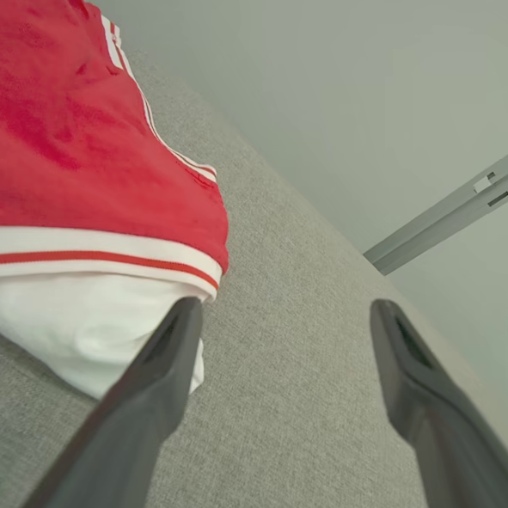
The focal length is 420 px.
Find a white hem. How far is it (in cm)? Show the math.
Pixel: (87, 330)
Edge pixels: (75, 388), (78, 274)
Apparent size = sqrt((78 - 75)^2 + (388 - 274)^2) = 114 px
Actual size: about 4.3 cm
Depth = focal length * actual size / apparent size = 420 * 4.3 / 114 = 15.8 cm
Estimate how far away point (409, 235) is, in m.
0.765
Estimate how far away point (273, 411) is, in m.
0.229
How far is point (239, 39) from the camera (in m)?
0.616
